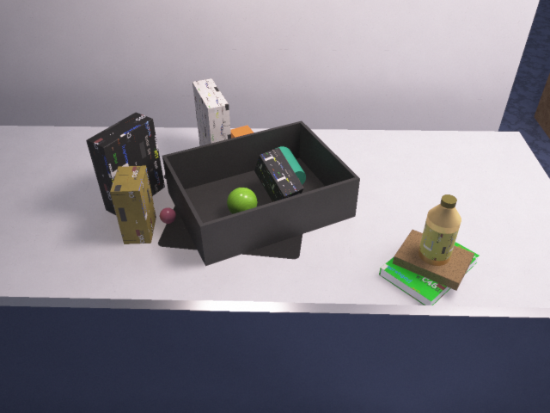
Camera-to-ball at (168, 215) range (m)?
Roughly 1.25 meters.
Give me the range from the camera to pixel (172, 161). Report lengths in m.
Roughly 1.31 meters.
What's the spatial distance between the box at (133, 204) and the bottle at (440, 232) (m)?
Roughly 0.66 meters.
What is the true 3D distance from pixel (159, 35) to the ball at (168, 215) (m)?
Roughly 0.68 meters.
